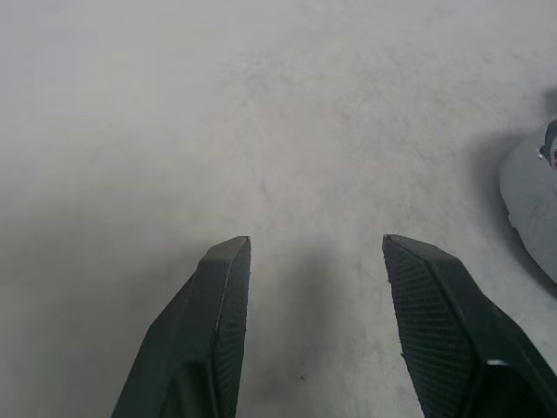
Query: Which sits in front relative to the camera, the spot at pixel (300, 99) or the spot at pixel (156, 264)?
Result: spot at pixel (156, 264)
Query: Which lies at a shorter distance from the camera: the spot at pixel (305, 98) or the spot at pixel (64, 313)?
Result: spot at pixel (64, 313)
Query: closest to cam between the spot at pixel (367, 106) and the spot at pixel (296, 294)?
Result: spot at pixel (296, 294)
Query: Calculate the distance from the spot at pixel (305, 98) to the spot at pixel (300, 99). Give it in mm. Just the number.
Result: 3
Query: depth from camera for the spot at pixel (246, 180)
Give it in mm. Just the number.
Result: 146
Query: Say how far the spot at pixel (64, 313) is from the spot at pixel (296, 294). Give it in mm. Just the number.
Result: 68
